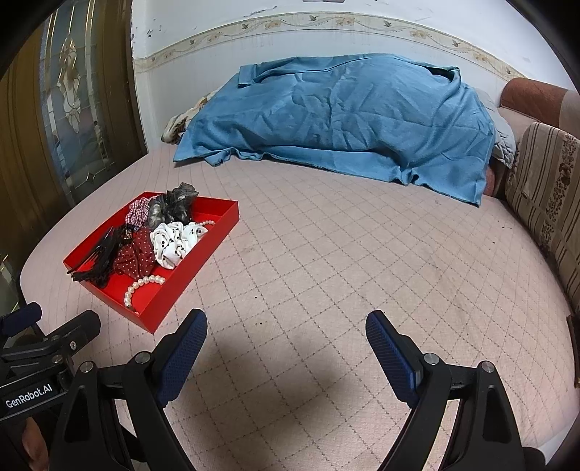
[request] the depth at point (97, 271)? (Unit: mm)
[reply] Approx. 225 mm
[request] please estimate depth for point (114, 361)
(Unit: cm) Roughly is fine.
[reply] Approx. 17 cm
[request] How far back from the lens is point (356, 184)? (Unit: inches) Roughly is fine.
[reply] Approx. 19 in
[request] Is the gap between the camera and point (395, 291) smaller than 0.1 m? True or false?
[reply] False
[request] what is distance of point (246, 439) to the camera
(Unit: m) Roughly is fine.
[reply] Approx. 0.13 m
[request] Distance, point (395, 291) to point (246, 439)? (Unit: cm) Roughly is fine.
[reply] Approx. 23 cm
